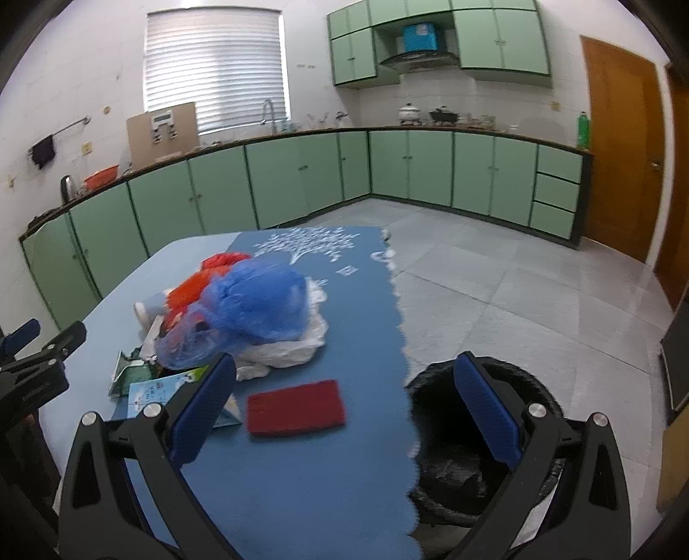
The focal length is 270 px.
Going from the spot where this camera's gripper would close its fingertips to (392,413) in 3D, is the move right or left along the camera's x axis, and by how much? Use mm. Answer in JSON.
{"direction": "right", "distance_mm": 38}

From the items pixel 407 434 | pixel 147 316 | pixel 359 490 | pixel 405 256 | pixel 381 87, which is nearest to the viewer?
pixel 359 490

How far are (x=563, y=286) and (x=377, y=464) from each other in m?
1.516

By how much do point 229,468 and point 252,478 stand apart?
0.022 metres

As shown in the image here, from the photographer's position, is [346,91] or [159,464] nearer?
[159,464]

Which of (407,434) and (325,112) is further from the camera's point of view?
(325,112)

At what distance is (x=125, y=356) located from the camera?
0.754 feet

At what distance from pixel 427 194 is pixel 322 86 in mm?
1690

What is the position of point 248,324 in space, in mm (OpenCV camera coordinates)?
(-84, 36, 213)

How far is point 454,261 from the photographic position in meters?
1.424

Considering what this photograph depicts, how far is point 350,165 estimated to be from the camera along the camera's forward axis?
2351 millimetres

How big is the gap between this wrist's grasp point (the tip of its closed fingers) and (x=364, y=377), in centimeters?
12.2

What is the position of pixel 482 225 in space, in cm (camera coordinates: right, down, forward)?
(109.5, -45.6, 187.9)

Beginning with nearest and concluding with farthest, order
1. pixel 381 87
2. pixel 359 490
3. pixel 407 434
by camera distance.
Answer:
1. pixel 359 490
2. pixel 407 434
3. pixel 381 87

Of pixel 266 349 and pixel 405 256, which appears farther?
pixel 405 256

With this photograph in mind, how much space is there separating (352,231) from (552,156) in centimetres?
183.7

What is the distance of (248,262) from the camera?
236mm

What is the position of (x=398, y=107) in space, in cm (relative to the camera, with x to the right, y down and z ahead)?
(58.6, -196.9, 246.7)

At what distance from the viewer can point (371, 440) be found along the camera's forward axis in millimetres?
183

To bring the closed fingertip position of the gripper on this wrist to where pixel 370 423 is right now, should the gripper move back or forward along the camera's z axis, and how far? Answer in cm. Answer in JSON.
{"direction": "forward", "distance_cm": 6.8}

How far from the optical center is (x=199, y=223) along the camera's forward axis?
1.559 meters

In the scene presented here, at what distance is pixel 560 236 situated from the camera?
59.32 inches

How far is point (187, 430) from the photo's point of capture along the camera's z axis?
6.3cm

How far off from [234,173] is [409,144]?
1536 millimetres

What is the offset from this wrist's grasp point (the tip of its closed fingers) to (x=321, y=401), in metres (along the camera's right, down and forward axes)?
(-0.021, 0.062, 0.072)

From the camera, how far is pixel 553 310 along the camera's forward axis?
0.964 metres

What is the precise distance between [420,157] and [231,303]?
7.689ft
